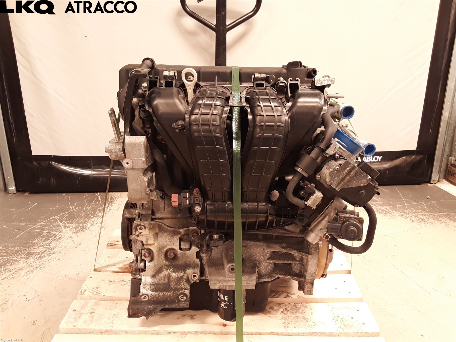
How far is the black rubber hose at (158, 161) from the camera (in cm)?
91.0
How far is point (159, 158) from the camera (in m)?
0.855
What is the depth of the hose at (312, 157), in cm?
88.5
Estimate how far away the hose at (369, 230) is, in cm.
90.5
